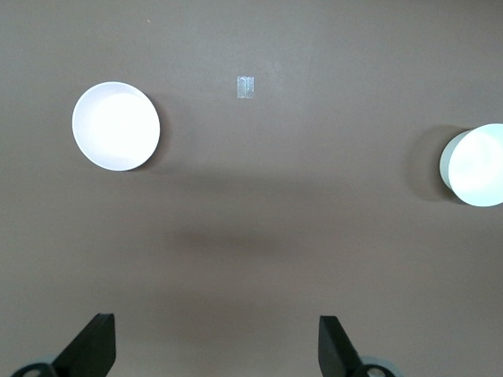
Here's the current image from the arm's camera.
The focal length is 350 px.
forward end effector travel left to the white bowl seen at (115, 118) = 354 mm
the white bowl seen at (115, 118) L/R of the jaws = Left
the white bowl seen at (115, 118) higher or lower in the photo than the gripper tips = Higher
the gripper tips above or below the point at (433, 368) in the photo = Above
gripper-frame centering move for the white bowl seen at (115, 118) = Left 173 mm; up 139 mm
